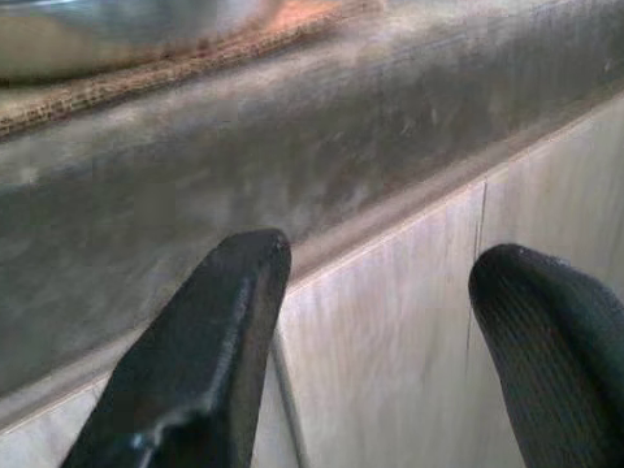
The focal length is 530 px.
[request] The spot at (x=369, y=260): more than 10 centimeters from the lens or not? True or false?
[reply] True.
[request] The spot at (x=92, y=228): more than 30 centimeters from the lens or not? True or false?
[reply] False.
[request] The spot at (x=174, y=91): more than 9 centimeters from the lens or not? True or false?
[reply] True.
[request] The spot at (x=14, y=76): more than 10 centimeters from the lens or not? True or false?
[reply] True.
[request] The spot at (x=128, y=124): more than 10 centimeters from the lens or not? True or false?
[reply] True.
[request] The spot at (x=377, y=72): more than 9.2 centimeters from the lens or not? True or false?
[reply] True.
